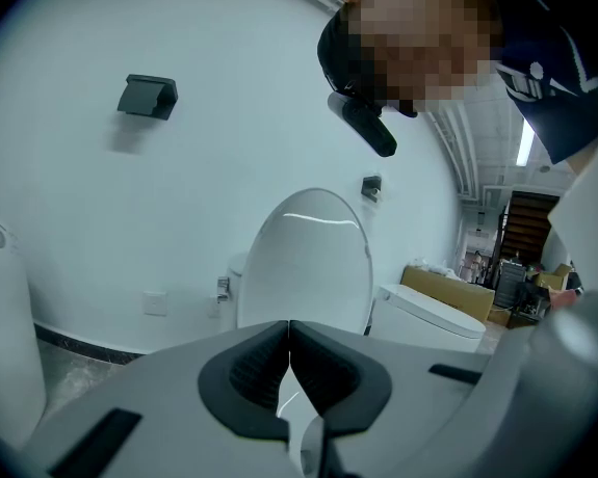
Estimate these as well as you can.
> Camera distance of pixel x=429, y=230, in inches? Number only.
66.1
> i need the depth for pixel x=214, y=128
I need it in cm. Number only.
48.7
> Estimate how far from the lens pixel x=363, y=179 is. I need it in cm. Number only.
92.7
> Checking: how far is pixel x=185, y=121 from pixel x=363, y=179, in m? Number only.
0.966
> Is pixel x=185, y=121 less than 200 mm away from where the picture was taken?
no
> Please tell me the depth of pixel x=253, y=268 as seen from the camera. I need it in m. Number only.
0.296
